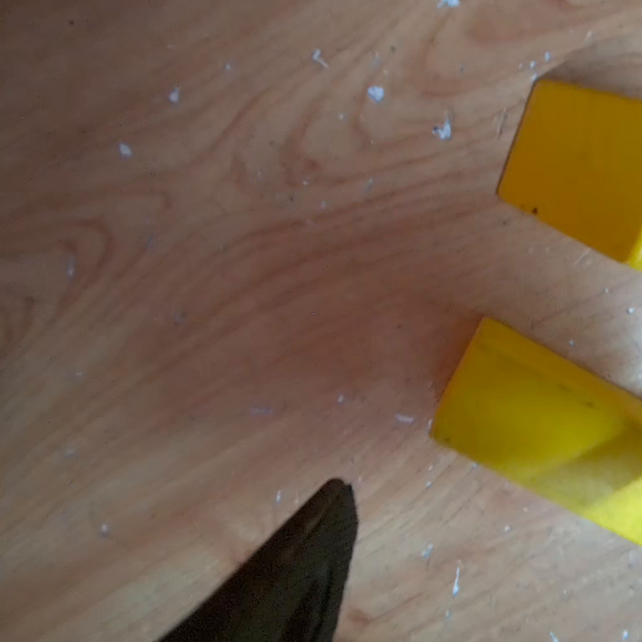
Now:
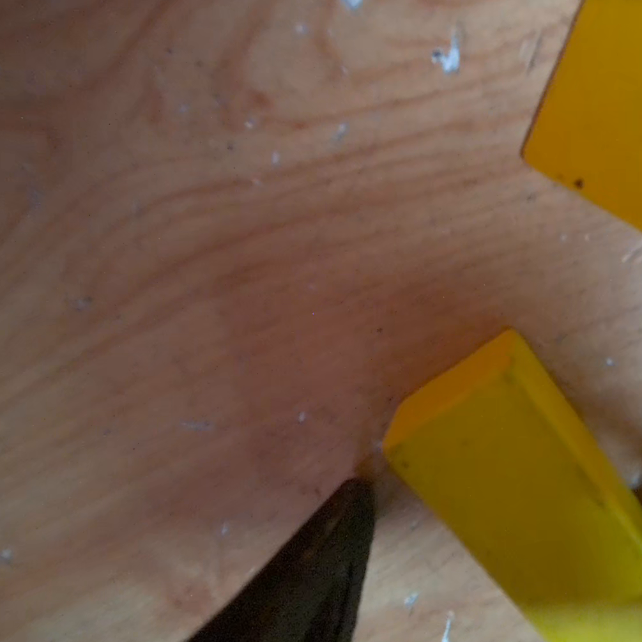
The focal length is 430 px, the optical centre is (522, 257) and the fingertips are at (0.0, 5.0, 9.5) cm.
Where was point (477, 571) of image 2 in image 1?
[479, 523]
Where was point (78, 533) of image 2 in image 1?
[163, 506]
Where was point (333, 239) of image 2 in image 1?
[364, 260]
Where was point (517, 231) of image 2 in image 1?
[496, 247]
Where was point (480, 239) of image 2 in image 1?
[470, 254]
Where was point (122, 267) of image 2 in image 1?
[210, 290]
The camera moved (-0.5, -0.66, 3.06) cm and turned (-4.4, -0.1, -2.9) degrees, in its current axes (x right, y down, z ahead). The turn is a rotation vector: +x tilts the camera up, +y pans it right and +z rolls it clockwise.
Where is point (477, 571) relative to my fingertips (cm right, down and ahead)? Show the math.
Match in image 1: (479, 523)
Lens distortion: small
Without the rotation = (479, 523) rotated by (4.4, 0.1, 2.9) degrees = (470, 477)
Shift in y = 477 - 571 = -94 px
Pixels from centre = 477 - 257 = 220 px
Depth = (focal length · move down - pixels from centre · move ahead) / shift = (430 · (-0.66) - 220 · 3.06) / (-94) = (-283.8 - 673.2) / (-94) = -957 / (-94) = 10.2 cm
Right of the camera ≈ -1.1 cm
Down from the camera ≈ 7.0 cm
Offset = (right, down, depth) - fingertips = (-1.1, 7.0, 10.2) - (0.0, 5.0, 9.5) = (-1.1, 2.0, 0.7) cm
Between the fingers? no
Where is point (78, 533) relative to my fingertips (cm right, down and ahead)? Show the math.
Match in image 1: (163, 506)
Lens distortion: small
Without the rotation = (163, 506) rotated by (4.4, 0.1, 2.9) degrees = (167, 446)
Shift in x = 167 - 78 = 89 px
Pixels from centre = 167 - 522 = -355 px
Depth = (focal length · move right - pixels from centre · move ahead) / shift = (430 · (-0.5) - (-355) · 3.06) / 89 = (-215 - (-1086.3)) / 89 = 871.3 / 89 = 9.8 cm
Right of the camera ≈ -10.2 cm
Down from the camera ≈ 5.9 cm
Offset = (right, down, depth) - fingertips = (-10.2, 5.9, 9.8) - (0.0, 5.0, 9.5) = (-10.2, 0.9, 0.3) cm
Between the fingers? no
